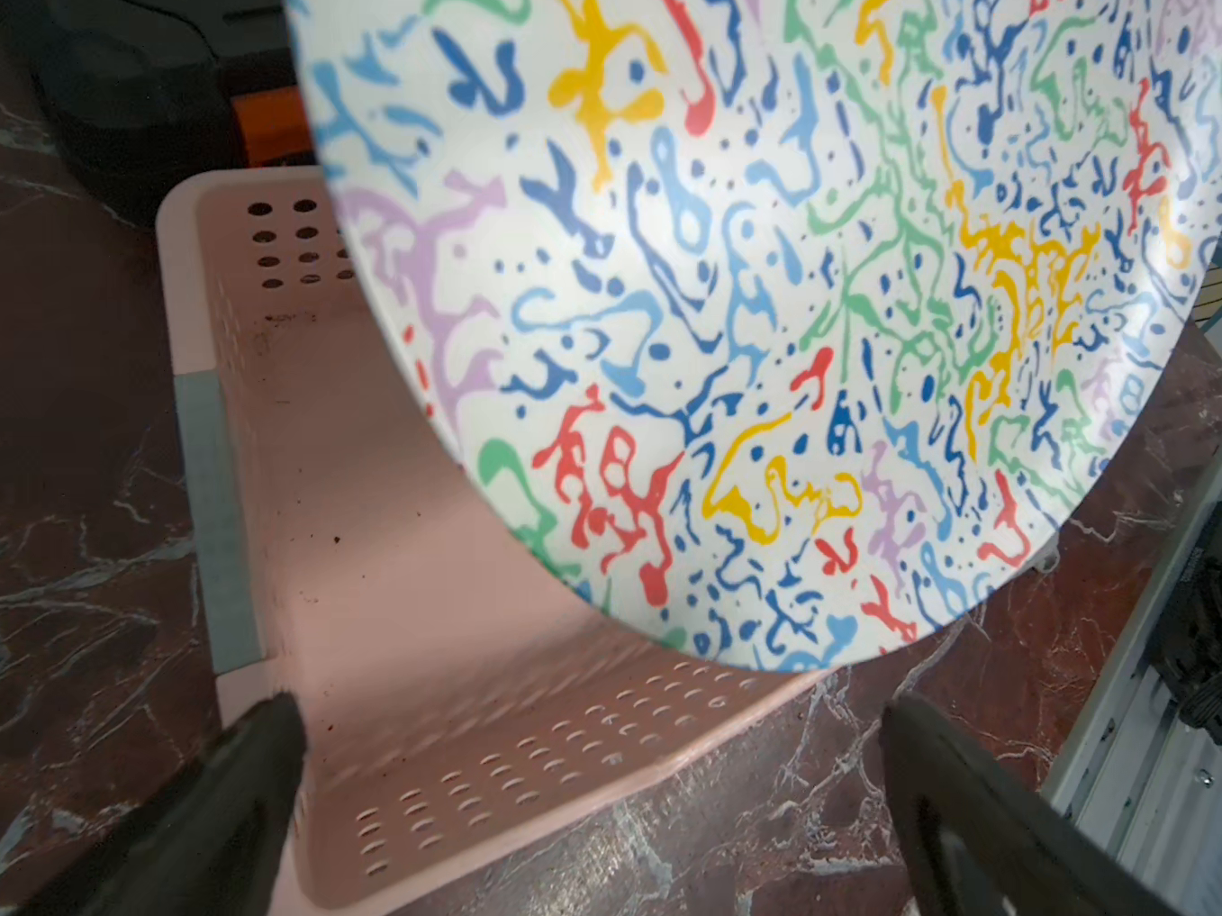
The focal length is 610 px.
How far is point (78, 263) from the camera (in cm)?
25.3
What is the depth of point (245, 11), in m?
0.231
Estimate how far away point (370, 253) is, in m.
0.074
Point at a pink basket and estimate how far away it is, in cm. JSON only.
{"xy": [491, 712], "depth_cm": 25.3}
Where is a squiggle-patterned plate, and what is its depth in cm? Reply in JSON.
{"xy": [779, 131], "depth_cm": 10.8}
